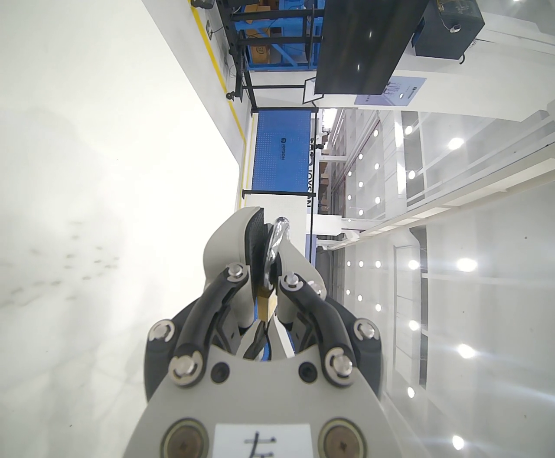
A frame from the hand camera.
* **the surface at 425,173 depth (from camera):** 488 cm
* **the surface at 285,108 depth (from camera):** 340 cm
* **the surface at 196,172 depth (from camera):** 40 cm
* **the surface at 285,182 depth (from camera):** 334 cm
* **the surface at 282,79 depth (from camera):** 283 cm
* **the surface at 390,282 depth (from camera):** 609 cm
